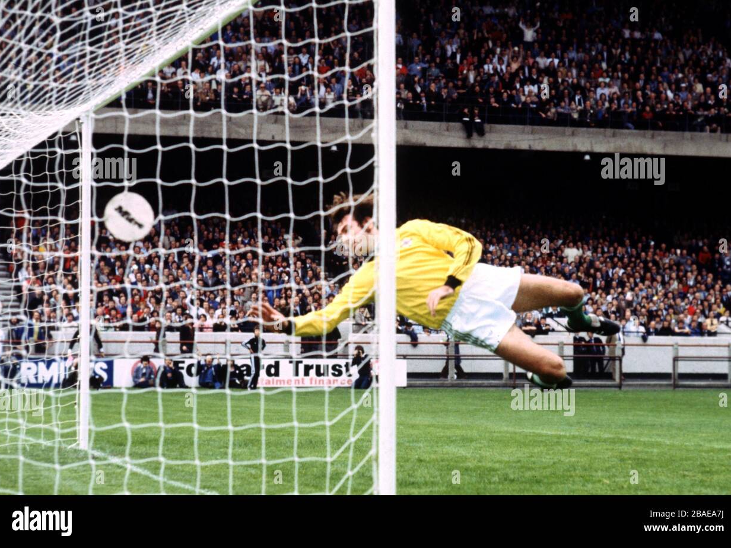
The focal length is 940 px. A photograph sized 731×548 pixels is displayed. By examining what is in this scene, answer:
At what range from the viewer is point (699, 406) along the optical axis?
1360cm

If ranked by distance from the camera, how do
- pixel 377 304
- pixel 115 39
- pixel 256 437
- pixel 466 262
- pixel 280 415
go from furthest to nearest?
1. pixel 280 415
2. pixel 256 437
3. pixel 115 39
4. pixel 466 262
5. pixel 377 304

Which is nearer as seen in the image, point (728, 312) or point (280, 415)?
point (280, 415)

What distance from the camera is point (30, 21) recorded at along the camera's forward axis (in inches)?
249

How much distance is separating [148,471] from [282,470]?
38.6 inches

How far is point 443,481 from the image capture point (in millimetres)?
6706

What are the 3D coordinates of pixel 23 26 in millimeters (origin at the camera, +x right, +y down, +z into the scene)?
(-2365, -1713, 6537)

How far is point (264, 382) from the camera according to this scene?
49.5 feet

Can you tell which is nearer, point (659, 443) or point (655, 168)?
point (659, 443)

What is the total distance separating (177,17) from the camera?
265 inches

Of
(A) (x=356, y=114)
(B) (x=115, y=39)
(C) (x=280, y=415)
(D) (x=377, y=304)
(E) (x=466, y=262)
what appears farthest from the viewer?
(A) (x=356, y=114)

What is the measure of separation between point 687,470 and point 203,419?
542cm

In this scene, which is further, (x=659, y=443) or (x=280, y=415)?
(x=280, y=415)

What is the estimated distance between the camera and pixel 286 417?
11065mm

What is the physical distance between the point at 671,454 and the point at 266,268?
10600 millimetres

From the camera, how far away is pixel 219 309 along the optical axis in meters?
17.1

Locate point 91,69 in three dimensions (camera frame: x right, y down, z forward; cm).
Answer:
(-214, -160, 738)

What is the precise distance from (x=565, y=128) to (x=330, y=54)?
17.9 ft

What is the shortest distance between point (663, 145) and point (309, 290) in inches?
403

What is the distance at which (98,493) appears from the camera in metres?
6.00

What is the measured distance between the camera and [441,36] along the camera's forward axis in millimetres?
22308

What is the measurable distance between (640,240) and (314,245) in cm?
806

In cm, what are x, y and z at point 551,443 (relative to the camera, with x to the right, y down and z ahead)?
(177, 162, 898)
